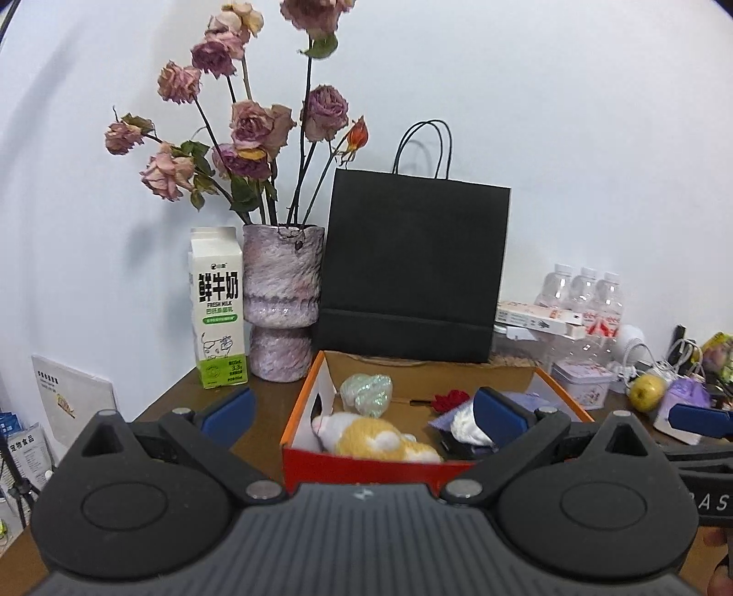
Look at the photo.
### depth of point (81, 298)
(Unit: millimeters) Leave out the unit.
636

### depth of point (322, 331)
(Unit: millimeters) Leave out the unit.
494

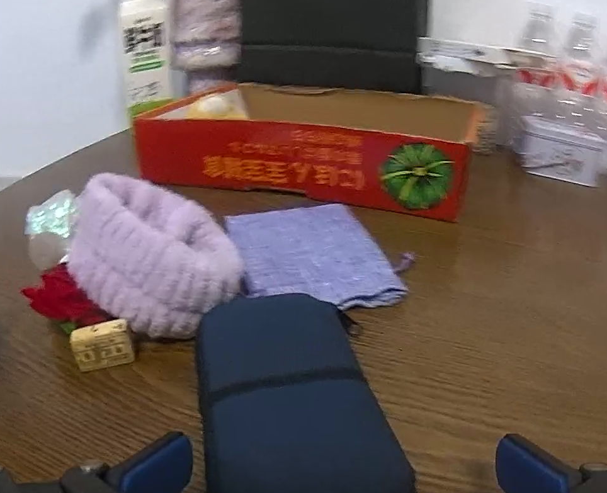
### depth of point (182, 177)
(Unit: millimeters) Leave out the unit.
460

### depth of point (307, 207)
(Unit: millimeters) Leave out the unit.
408

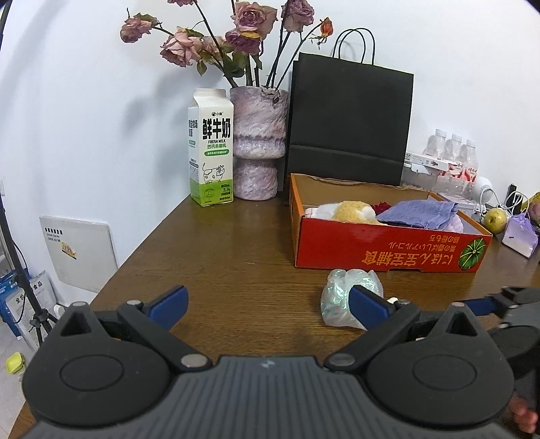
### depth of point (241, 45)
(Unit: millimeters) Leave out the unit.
349

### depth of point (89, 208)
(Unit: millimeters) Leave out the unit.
706

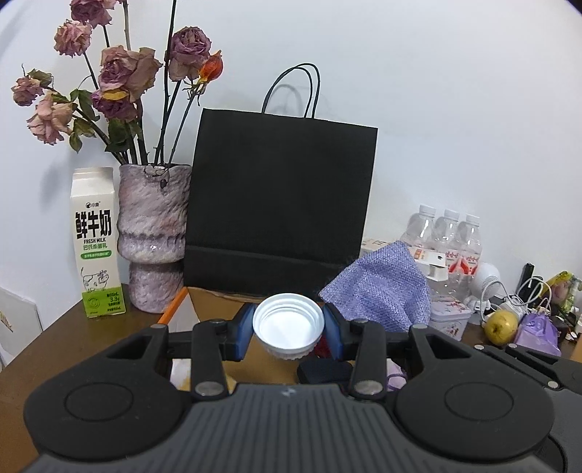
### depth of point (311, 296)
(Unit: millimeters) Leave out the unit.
397

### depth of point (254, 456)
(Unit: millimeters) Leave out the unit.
38

